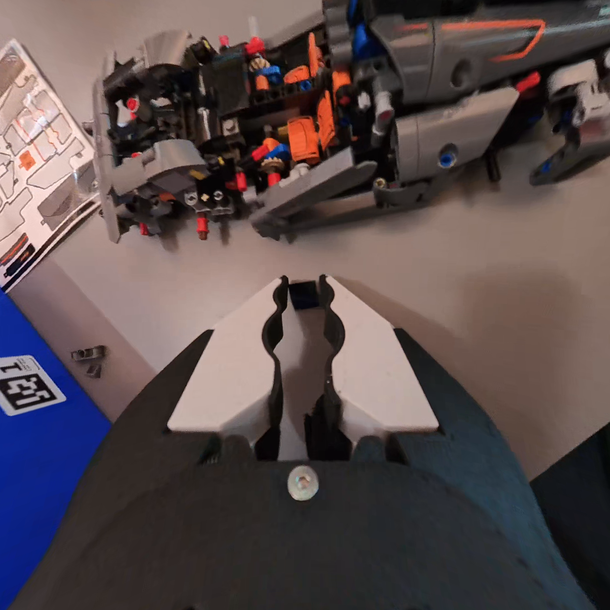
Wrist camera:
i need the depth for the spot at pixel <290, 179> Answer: From the lens, the spot at pixel <290, 179> is about 11.9 centimeters away.
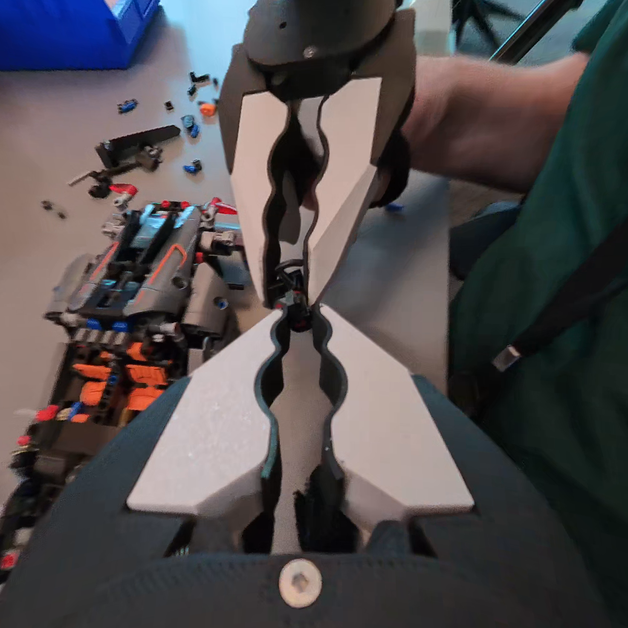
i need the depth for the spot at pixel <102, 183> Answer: From the lens, the spot at pixel <102, 183> is about 33.3 centimeters away.
